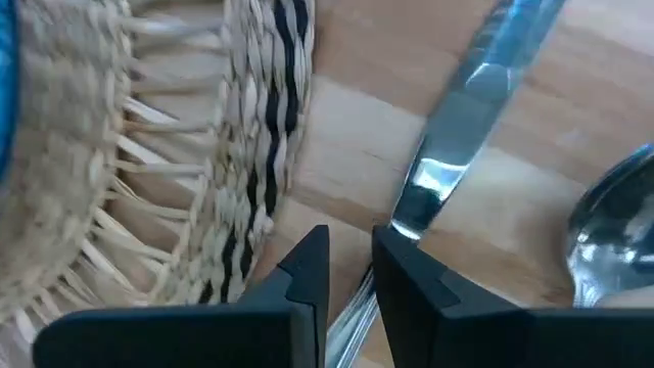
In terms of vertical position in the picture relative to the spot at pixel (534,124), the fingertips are further down.
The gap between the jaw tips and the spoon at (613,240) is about 3.1 inches.
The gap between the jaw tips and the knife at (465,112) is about 2.1 inches.
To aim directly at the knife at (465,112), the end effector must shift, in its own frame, up.
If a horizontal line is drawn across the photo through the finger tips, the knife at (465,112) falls above it.
